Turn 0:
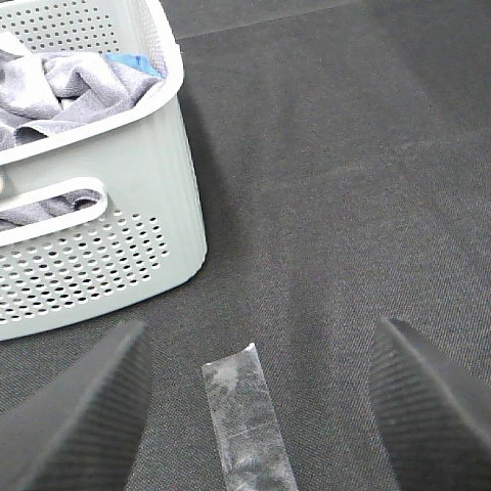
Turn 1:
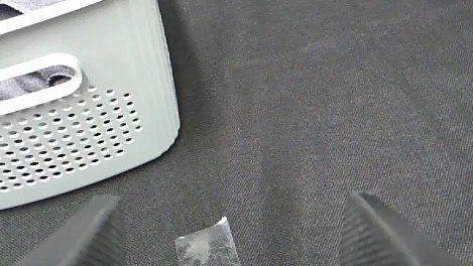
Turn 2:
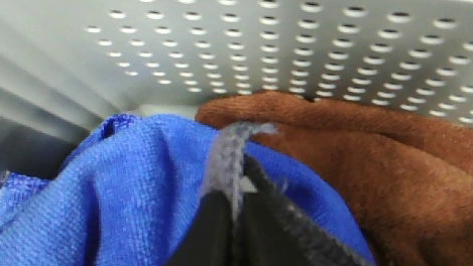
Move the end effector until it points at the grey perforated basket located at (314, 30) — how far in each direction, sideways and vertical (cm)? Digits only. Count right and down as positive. (2.3, -4.3)
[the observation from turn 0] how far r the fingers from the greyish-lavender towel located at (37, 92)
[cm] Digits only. 44.4
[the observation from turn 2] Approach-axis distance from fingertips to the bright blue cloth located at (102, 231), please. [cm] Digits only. 1.7
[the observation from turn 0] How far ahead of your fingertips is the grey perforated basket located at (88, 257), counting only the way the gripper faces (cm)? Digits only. 23.1
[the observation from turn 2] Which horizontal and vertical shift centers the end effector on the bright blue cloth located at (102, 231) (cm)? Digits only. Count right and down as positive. (-3.6, 1.2)
